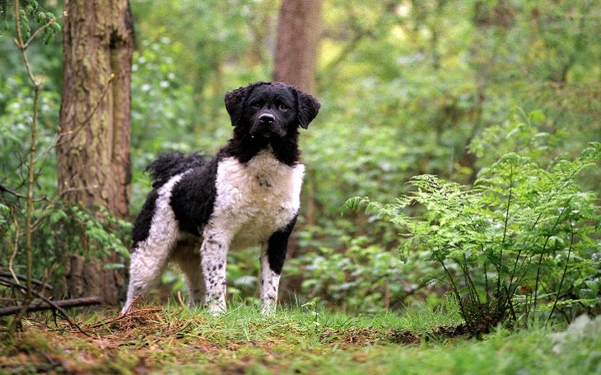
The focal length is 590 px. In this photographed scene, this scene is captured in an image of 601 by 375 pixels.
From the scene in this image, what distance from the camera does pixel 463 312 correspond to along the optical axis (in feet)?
13.6

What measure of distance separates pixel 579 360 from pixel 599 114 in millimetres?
5903

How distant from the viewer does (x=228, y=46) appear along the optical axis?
56.6ft

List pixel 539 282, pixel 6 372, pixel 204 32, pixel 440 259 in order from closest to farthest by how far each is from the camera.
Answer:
1. pixel 6 372
2. pixel 440 259
3. pixel 539 282
4. pixel 204 32

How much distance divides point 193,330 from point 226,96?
2490 mm

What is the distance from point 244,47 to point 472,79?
8006mm

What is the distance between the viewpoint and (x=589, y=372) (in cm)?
267

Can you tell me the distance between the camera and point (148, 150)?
12203 millimetres

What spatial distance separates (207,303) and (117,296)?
5.80ft

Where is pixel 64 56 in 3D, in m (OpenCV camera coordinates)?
(-2.65, -1.47, 6.64)

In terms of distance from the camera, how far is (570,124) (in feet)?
26.2

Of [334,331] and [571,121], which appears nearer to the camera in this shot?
[334,331]

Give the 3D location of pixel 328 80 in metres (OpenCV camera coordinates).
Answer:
(0.88, -3.42, 18.94)

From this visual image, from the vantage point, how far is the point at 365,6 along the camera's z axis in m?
17.9

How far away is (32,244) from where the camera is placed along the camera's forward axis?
5.80m

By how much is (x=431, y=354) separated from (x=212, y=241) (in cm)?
304

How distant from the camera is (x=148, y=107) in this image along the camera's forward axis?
10914 mm

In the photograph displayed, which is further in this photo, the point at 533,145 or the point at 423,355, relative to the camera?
the point at 533,145

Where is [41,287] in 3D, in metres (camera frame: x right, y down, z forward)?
(-1.51, 0.58, 3.46)

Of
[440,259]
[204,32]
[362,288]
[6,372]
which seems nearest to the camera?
[6,372]

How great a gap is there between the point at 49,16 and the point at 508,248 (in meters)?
3.85

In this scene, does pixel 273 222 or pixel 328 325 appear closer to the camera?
pixel 328 325

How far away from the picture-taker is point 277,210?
559 centimetres
